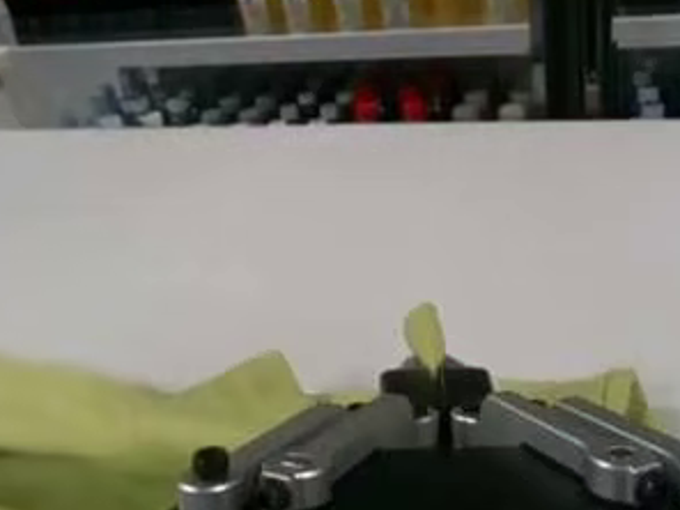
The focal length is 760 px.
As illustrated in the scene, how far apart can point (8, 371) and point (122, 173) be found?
24.1 centimetres

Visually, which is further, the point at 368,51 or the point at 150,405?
the point at 368,51

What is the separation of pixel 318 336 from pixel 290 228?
0.107 m

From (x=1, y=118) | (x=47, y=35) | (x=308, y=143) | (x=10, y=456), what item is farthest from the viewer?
(x=47, y=35)

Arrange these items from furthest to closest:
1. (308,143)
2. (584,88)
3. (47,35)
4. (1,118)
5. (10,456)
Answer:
(47,35) → (1,118) → (584,88) → (308,143) → (10,456)

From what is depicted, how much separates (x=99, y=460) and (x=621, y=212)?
277 millimetres

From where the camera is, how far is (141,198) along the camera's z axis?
51.4cm

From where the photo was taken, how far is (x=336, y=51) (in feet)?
3.482

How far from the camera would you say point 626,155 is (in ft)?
1.464

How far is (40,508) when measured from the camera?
0.953 feet

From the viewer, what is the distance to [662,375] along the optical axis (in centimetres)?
29.1

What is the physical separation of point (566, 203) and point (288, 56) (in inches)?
29.74

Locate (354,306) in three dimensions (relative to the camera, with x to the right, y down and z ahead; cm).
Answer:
(0.8, 2.4, 36.8)

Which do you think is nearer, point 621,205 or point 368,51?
point 621,205

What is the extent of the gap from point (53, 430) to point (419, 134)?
0.311 m

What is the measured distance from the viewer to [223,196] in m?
0.495

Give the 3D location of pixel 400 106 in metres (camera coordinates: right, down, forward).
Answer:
(0.095, -0.227, 1.154)

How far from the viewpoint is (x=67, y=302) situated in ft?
1.374

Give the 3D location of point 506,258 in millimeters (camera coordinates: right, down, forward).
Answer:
(85, 2, 379)

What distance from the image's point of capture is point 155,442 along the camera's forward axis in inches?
11.71

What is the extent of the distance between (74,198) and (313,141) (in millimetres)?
165

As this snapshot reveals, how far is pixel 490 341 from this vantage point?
0.328 meters

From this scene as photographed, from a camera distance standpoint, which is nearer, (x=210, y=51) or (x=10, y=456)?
(x=10, y=456)
